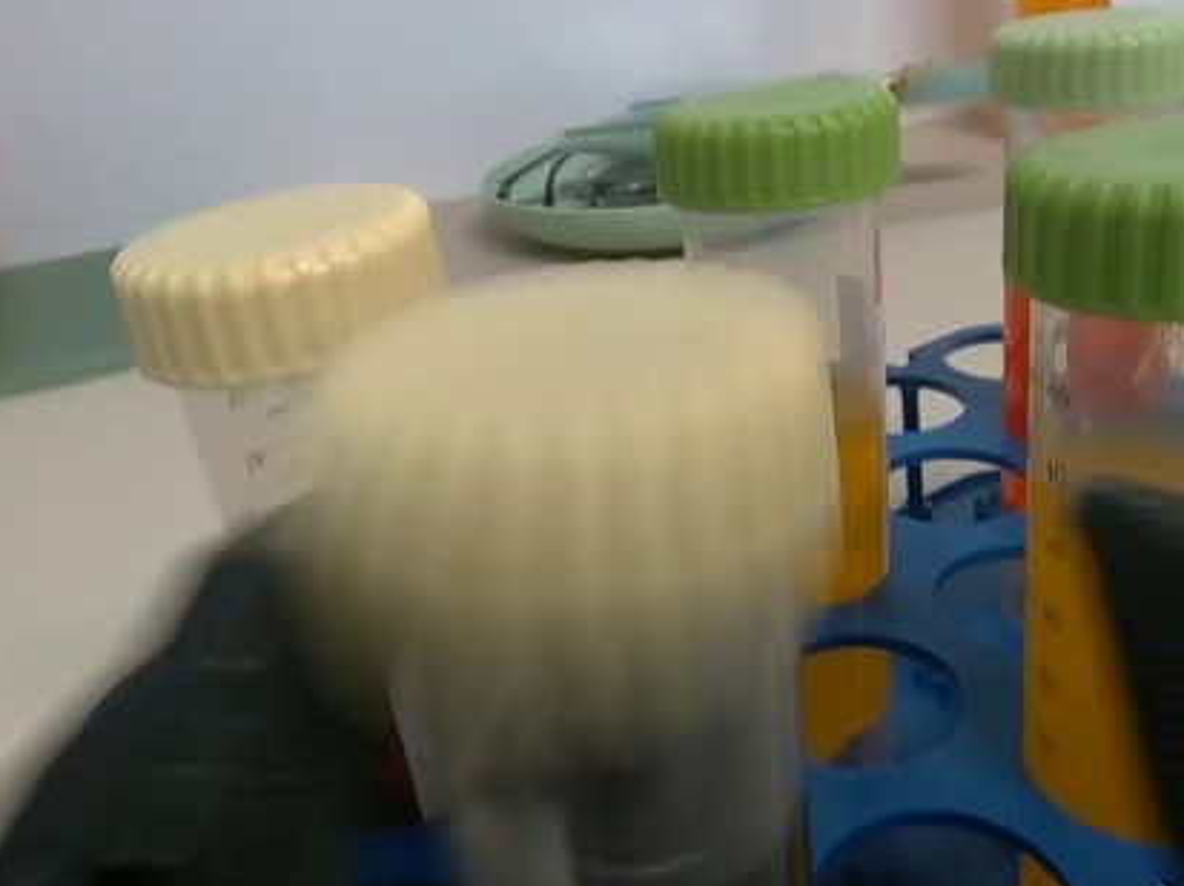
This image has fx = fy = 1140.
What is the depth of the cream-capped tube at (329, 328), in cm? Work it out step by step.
Real size ≈ 3.1 cm
Edge pixels: (166, 384), (443, 291)
Apparent size = √((443 − 166)² + (384 − 291)²) = 292 px
Distance from the camera = focal length × real size ÷ apparent size = 1140 × 3.1 ÷ 292 = 12.1 cm
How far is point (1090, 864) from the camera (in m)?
0.122
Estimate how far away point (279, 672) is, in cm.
6.9
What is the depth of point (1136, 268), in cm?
9.8
